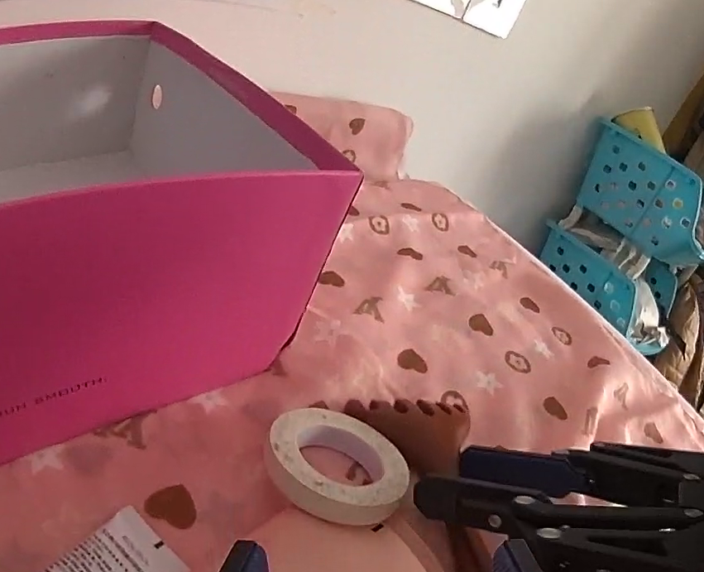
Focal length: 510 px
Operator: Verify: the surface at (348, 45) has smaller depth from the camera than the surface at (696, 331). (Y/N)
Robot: Y
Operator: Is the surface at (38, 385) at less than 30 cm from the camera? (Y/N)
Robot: Y
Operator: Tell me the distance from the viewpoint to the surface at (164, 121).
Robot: Its depth is about 31.1 cm.
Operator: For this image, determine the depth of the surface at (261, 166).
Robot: That's 23.2 cm.
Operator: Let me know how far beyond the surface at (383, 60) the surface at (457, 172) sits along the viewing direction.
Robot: Estimated 18.2 cm.
